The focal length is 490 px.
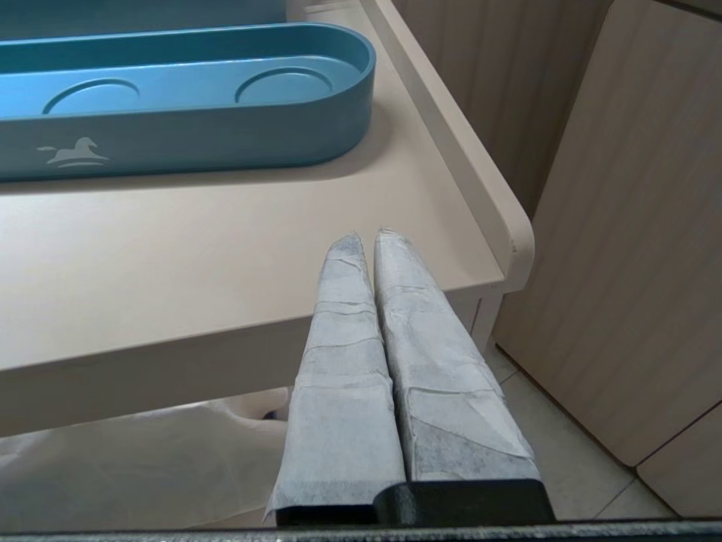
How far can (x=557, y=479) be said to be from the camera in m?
1.05

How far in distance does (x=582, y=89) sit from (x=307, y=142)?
54.4 cm

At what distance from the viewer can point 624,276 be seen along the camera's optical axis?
31.58 inches

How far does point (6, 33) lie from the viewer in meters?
0.42

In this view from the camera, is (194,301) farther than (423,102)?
No

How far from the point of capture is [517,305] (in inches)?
42.38

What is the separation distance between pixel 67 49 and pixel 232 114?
0.19m

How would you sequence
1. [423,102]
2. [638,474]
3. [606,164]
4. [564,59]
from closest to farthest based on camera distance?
[423,102]
[606,164]
[564,59]
[638,474]

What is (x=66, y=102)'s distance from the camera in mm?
363

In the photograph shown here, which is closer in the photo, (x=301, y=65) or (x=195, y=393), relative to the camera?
(x=195, y=393)

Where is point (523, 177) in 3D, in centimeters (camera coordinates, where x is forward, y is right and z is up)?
(114.0, 37.5, 21.7)

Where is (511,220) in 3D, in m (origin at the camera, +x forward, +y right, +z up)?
(0.268, 0.081, 0.028)

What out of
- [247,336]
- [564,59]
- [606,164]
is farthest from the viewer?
[564,59]

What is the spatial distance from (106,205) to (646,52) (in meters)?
0.64

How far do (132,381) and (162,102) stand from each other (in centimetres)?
21.1

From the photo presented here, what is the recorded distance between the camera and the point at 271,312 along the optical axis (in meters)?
0.26

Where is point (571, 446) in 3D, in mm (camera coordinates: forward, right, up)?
(1101, 470, -394)

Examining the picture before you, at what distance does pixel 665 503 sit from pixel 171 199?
115.5 centimetres

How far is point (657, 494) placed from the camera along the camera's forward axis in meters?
0.99

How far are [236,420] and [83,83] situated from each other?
0.40m

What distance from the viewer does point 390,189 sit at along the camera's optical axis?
32.4cm

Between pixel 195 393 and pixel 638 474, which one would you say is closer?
pixel 195 393

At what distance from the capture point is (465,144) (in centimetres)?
30.7
